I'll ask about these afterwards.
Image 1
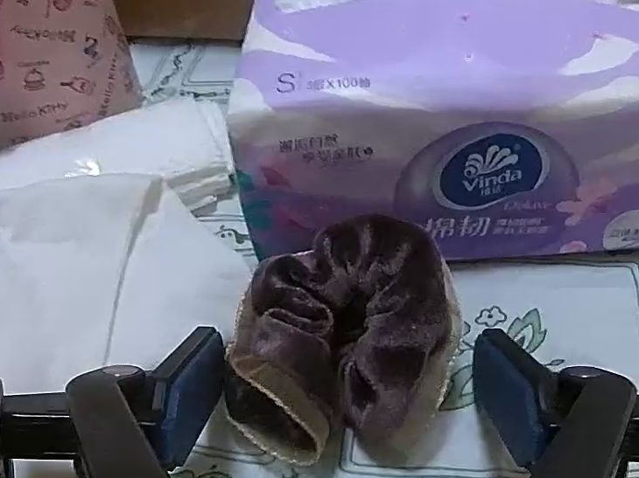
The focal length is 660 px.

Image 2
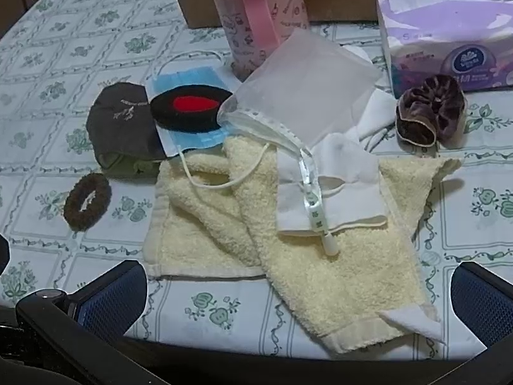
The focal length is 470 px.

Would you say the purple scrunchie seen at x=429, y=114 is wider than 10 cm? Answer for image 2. No.
